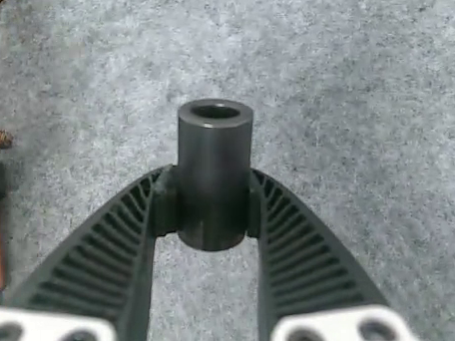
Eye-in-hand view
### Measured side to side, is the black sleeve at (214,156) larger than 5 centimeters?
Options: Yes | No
No

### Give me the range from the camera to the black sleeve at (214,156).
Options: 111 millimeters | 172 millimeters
111 millimeters

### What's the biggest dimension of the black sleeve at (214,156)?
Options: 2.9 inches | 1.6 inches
1.6 inches

